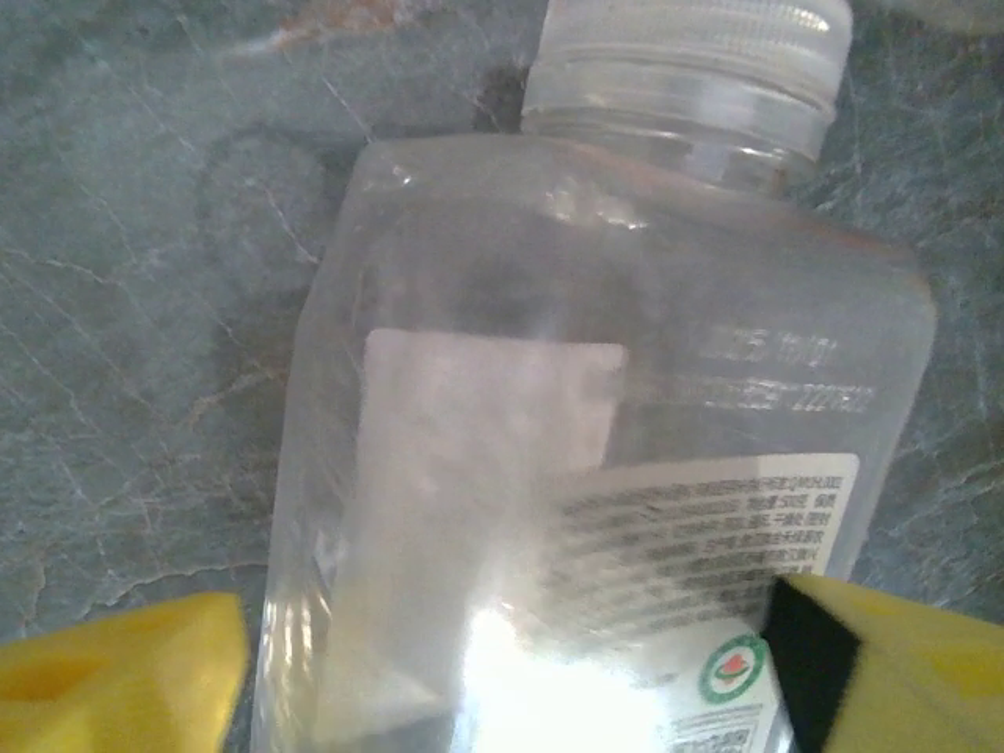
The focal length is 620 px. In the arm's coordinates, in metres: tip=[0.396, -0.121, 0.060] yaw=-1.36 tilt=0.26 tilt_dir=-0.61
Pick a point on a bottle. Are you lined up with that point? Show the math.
Bottle: at (604, 385)
Going straight down, the gripper lands at: (502, 606)
Error right in the picture ≈ 0.014 m
Error up in the picture ≈ 0.034 m
Picture right, in the arm's axes = (cos(yaw), sin(yaw)) = (cos(-1.36), sin(-1.36)) = (0.209, -0.978)
Picture up, in the arm's axes = (-sin(yaw), cos(yaw)) = (0.978, 0.209)
Move = error right × picture right + error up × picture up = 0.014 × (0.209, -0.978) + 0.034 × (0.978, 0.209) = (0.036, -0.007) m
New position = tip + move = (0.396, -0.121) + (0.036, -0.007) = (0.432, -0.128) m
Length of the move = √(0.036² + (-0.007)²) = 0.037 m
Lined up (within 0.02 m)? 0.037 ≥ 0.02, so no
